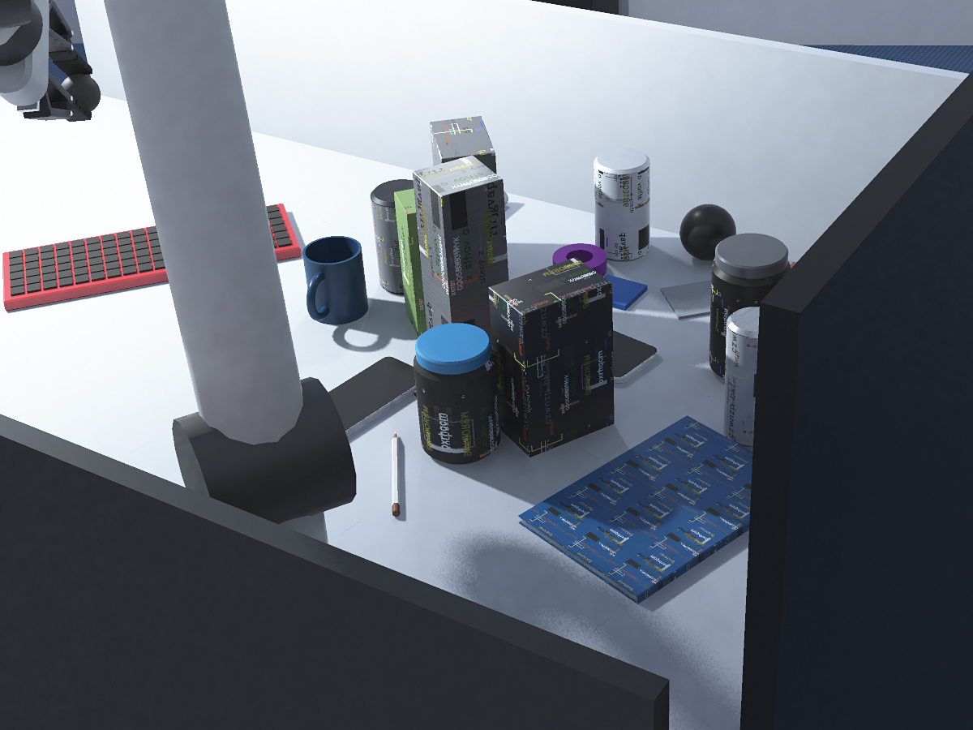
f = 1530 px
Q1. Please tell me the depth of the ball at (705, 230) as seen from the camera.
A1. Roughly 1.78 m.

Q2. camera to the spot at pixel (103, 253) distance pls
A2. Somewhere near 1.90 m.

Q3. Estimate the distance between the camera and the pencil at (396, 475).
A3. The pencil at (396, 475) sits about 1.50 m away.

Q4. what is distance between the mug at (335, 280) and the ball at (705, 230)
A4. Just about 0.43 m.

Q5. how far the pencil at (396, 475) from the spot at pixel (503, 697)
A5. About 0.55 m.

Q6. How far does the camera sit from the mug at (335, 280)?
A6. The depth is 1.72 m.

